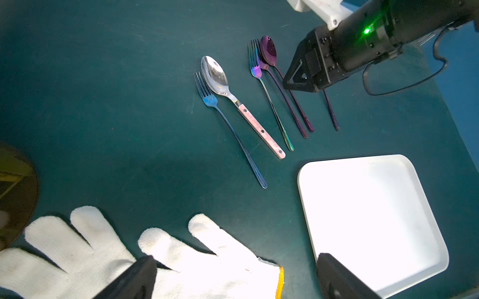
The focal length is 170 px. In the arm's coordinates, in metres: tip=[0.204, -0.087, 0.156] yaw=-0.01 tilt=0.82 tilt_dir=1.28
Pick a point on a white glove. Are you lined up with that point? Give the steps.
White glove: at (232, 275)
Going straight down, the gripper lands at: (206, 232)
Error right in the image ≈ 0.034 m
Error up in the image ≈ -0.050 m
Image right, in the arm's axes = (cos(yaw), sin(yaw)) = (cos(-0.01), sin(-0.01)) = (1.000, -0.010)
Image up, in the arm's axes = (-sin(yaw), cos(yaw)) = (0.010, 1.000)
Move = error right * image right + error up * image up = 0.034 * (1.000, -0.010) + (-0.050) * (0.010, 1.000) = (0.034, -0.050) m
Goal = tip + move = (0.204, -0.087) + (0.034, -0.050) = (0.238, -0.137) m
Distance to move = sqrt(0.034^2 + (-0.050)^2) = 0.060 m
Lined up (within 0.02 m)? 0.060 >= 0.02, so no
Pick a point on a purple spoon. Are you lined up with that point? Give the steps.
Purple spoon: at (267, 45)
Going straight down, the gripper lands at: (206, 232)
Error right in the image ≈ 0.103 m
Error up in the image ≈ 0.328 m
Image right, in the arm's axes = (cos(yaw), sin(yaw)) = (cos(-0.01), sin(-0.01)) = (1.000, -0.010)
Image up, in the arm's axes = (-sin(yaw), cos(yaw)) = (0.010, 1.000)
Move = error right * image right + error up * image up = 0.103 * (1.000, -0.010) + 0.328 * (0.010, 1.000) = (0.106, 0.327) m
Goal = tip + move = (0.204, -0.087) + (0.106, 0.327) = (0.310, 0.240) m
Distance to move = sqrt(0.106^2 + 0.327^2) = 0.344 m
Lined up (within 0.02 m)? 0.344 >= 0.02, so no
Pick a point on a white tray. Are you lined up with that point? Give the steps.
White tray: at (371, 221)
Going straight down, the gripper lands at: (206, 232)
Error right in the image ≈ 0.303 m
Error up in the image ≈ 0.009 m
Image right, in the arm's axes = (cos(yaw), sin(yaw)) = (cos(-0.01), sin(-0.01)) = (1.000, -0.010)
Image up, in the arm's axes = (-sin(yaw), cos(yaw)) = (0.010, 1.000)
Move = error right * image right + error up * image up = 0.303 * (1.000, -0.010) + 0.009 * (0.010, 1.000) = (0.303, 0.006) m
Goal = tip + move = (0.204, -0.087) + (0.303, 0.006) = (0.507, -0.081) m
Distance to move = sqrt(0.303^2 + 0.006^2) = 0.303 m
Lined up (within 0.02 m)? 0.303 >= 0.02, so no
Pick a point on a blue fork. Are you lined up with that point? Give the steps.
Blue fork: at (210, 100)
Going straight down, the gripper lands at: (206, 232)
Error right in the image ≈ -0.004 m
Error up in the image ≈ 0.195 m
Image right, in the arm's axes = (cos(yaw), sin(yaw)) = (cos(-0.01), sin(-0.01)) = (1.000, -0.010)
Image up, in the arm's axes = (-sin(yaw), cos(yaw)) = (0.010, 1.000)
Move = error right * image right + error up * image up = -0.004 * (1.000, -0.010) + 0.195 * (0.010, 1.000) = (-0.002, 0.195) m
Goal = tip + move = (0.204, -0.087) + (-0.002, 0.195) = (0.202, 0.108) m
Distance to move = sqrt((-0.002)^2 + 0.195^2) = 0.195 m
Lined up (within 0.02 m)? 0.195 >= 0.02, so no
